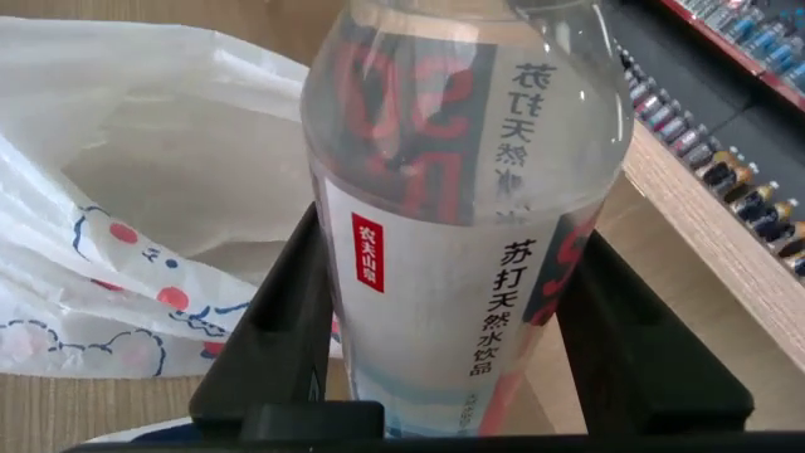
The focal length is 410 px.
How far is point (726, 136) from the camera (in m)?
1.16
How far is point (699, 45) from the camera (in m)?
1.20
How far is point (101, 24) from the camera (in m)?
0.24
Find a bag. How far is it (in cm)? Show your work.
Location: (138, 214)
Edges: (155, 24), (155, 375)
Apparent size = 375 - 24 = 351 px
Real size ≈ 22.3 cm
Depth = focal length × real size / apparent size = 410 × 22.3 / 351 = 26.0 cm
